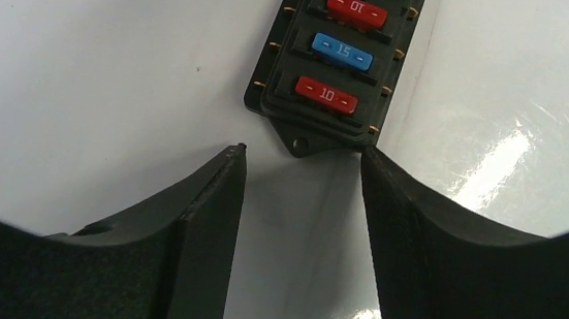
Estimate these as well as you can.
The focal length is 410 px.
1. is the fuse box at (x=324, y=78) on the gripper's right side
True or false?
True.
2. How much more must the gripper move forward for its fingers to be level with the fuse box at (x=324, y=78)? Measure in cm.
1.1
